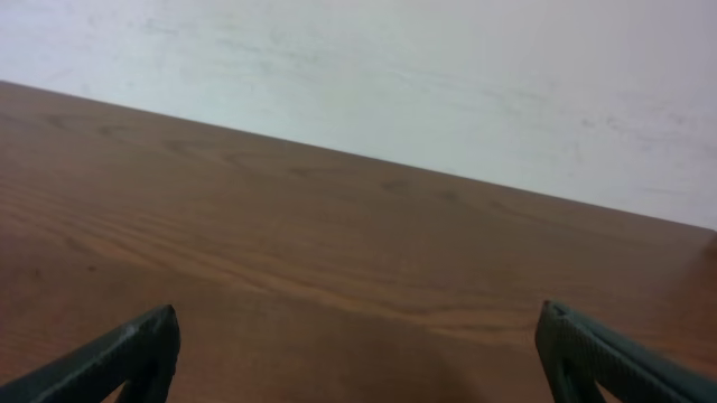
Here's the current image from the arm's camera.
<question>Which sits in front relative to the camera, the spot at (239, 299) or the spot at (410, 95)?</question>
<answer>spot at (239, 299)</answer>
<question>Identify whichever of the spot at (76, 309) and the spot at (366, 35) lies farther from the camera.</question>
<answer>spot at (366, 35)</answer>
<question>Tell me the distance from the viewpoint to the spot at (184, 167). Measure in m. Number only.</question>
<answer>0.486</answer>
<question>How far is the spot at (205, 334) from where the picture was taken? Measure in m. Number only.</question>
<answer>0.278</answer>
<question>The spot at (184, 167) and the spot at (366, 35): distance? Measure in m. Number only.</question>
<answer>0.314</answer>
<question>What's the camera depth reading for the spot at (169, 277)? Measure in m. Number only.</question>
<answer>0.320</answer>
